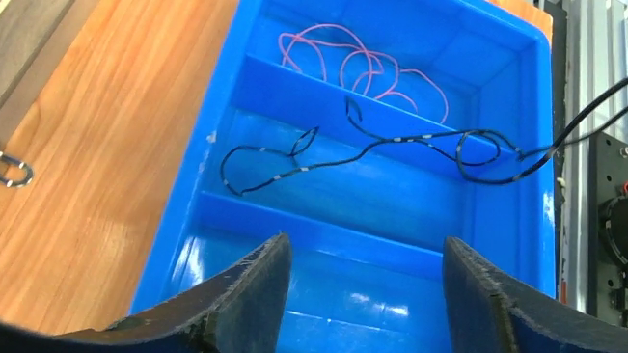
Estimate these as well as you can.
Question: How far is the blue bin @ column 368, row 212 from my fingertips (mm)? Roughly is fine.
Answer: 140

